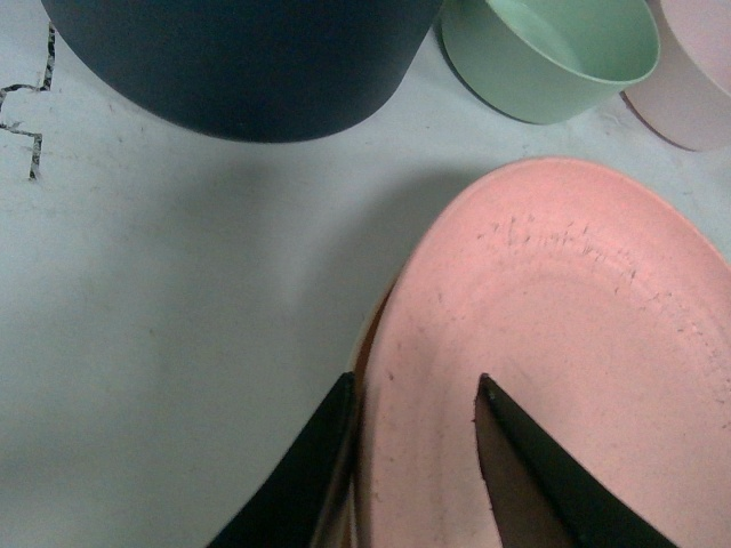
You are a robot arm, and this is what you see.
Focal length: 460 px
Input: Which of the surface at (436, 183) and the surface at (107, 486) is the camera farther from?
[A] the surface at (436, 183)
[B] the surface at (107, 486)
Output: A
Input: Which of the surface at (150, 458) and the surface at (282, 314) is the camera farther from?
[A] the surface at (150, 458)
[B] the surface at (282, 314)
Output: B
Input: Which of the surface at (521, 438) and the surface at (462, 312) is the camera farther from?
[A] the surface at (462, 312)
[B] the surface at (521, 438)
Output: A
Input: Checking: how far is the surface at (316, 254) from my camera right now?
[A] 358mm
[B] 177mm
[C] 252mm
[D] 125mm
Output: B
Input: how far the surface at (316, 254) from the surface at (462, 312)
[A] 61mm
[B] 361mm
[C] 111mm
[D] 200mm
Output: A
